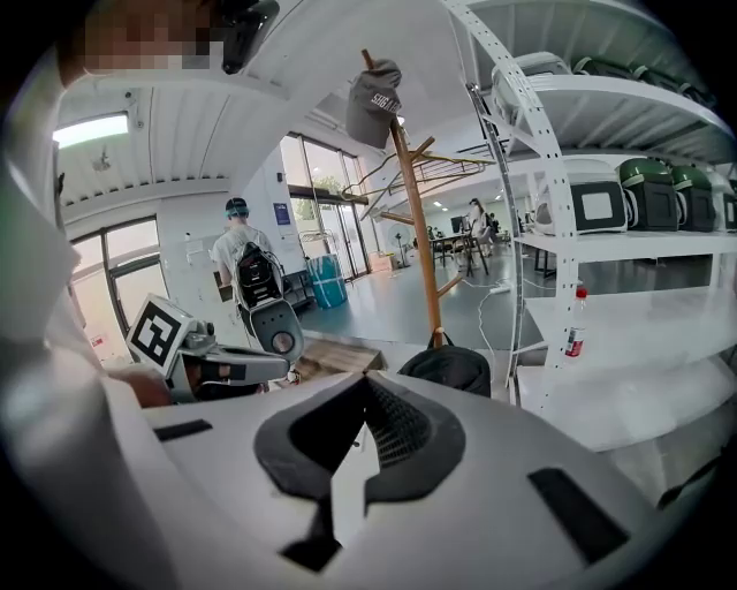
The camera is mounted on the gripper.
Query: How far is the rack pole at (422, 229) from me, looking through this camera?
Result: It's roughly 0.43 m from the lens.
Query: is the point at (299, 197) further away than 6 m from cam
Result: no
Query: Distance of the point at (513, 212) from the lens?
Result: About 0.67 m from the camera.
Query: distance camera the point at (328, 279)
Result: 2.89 m or so.
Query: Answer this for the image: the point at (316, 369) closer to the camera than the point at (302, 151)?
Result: yes
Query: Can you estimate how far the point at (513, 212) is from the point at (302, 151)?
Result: 4.98 m or so.
